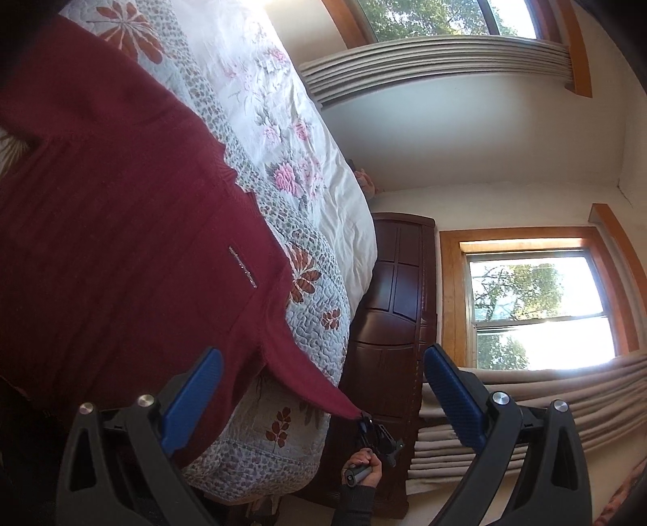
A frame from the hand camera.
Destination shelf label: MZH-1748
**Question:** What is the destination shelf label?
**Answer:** The destination shelf label is MZH-1748.

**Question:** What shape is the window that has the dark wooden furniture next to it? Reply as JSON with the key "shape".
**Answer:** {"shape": "rectangular"}

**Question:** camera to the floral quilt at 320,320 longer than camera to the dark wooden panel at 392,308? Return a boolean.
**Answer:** False

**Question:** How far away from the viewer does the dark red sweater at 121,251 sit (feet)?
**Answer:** 0.6 feet.

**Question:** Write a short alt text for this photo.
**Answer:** A dark red garment is spread over a floral quilt on a bed while a hand holds a black gripper by its sleeve, in a room with wood-framed windows.

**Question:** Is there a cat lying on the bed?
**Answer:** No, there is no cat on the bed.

